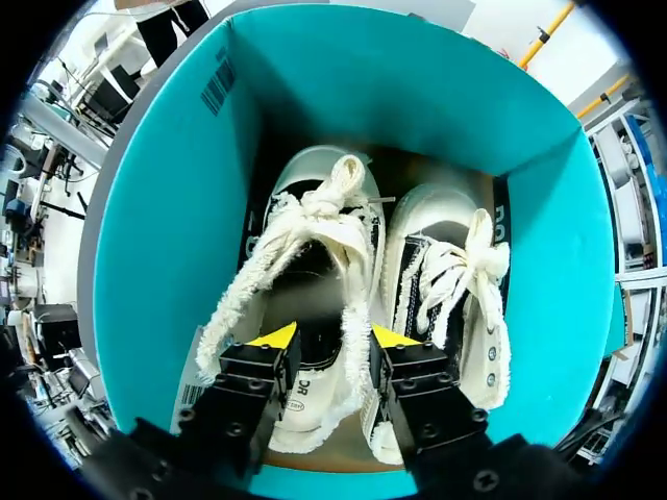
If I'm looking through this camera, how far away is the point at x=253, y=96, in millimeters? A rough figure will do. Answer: 138 millimetres
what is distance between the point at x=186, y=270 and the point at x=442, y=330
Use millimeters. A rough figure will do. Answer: 142 millimetres
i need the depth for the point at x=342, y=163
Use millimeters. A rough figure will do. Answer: 127 millimetres
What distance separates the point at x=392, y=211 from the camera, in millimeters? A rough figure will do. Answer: 182 millimetres
